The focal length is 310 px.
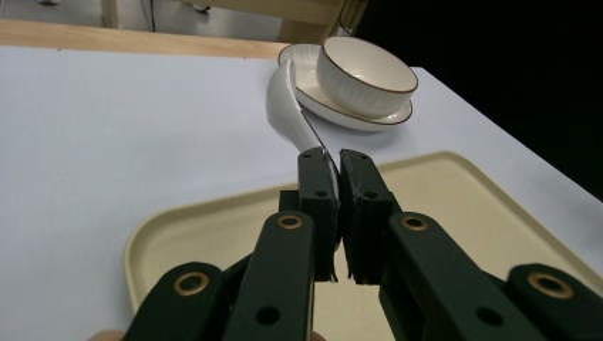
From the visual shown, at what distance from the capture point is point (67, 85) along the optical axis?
266 mm

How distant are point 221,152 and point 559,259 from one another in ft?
1.16

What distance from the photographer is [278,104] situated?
0.16 metres

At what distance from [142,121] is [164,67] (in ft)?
0.33

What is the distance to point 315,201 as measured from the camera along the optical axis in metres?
0.08

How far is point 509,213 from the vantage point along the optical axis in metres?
0.34

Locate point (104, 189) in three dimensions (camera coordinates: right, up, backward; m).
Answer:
(-0.134, -0.013, -0.209)

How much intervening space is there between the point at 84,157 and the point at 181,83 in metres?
0.14

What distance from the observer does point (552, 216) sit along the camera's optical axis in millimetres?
380

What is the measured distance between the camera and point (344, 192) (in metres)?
0.10

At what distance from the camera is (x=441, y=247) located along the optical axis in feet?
0.21

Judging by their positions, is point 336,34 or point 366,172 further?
point 336,34

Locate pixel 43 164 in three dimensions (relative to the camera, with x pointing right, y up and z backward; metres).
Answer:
(-0.175, 0.005, -0.207)

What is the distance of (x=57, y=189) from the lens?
198 millimetres

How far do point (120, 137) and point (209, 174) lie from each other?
0.252 feet

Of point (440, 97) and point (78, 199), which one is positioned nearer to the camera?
point (78, 199)

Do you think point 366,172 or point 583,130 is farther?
point 583,130

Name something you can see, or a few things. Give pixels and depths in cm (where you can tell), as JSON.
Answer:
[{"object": "bowl", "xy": [366, 74]}, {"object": "spoon", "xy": [282, 107], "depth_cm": 15.4}]
